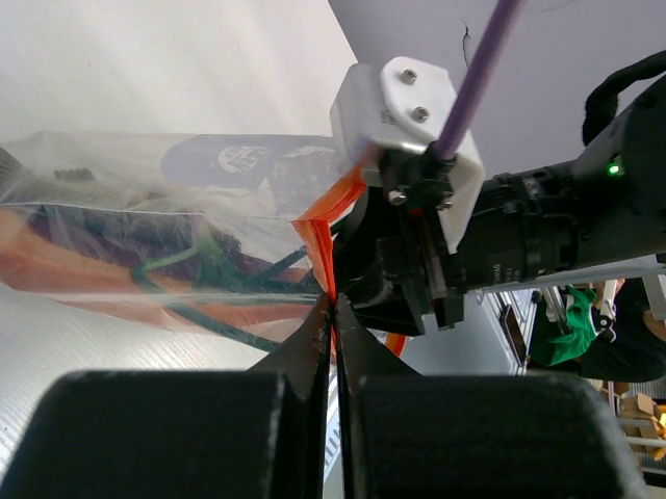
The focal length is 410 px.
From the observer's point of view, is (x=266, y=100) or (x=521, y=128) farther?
(x=521, y=128)

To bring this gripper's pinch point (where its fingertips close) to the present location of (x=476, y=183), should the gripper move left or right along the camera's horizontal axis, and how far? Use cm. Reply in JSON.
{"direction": "right", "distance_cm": 5.2}

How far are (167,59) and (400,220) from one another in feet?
1.101

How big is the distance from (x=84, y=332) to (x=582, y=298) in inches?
57.26

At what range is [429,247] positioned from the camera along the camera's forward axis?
0.594 feet

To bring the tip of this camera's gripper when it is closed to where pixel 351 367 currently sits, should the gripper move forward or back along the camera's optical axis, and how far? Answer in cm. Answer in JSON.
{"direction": "back", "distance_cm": 6.7}

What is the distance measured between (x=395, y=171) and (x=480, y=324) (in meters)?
0.795

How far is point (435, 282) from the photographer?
0.182m

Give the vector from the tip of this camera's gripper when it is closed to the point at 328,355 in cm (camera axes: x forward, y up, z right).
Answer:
(-6.0, -0.6, 0.1)

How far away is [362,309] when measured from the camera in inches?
9.22

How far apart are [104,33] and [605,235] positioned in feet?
1.362

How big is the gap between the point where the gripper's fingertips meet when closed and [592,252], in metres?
0.131

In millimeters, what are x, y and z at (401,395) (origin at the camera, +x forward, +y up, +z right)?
(33, -12, 6)

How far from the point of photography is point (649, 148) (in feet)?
0.501

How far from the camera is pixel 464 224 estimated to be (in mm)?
163

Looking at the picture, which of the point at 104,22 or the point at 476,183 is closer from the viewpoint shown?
the point at 476,183

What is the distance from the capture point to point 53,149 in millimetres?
313

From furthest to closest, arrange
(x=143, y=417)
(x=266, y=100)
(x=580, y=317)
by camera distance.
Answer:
1. (x=580, y=317)
2. (x=266, y=100)
3. (x=143, y=417)

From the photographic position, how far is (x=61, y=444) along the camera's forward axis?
3.1 cm

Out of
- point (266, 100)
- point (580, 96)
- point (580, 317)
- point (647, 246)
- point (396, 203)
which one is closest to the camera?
point (396, 203)

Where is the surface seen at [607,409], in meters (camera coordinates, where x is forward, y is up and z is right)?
(0.033, -0.013, 0.022)

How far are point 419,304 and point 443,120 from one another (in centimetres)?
9.3

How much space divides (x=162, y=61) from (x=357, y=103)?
0.340 m

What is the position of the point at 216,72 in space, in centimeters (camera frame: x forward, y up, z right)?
(44.7, 19.3, -12.9)

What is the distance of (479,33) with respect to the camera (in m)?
0.637

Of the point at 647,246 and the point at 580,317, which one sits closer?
the point at 647,246

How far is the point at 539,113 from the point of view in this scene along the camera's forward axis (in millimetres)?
665
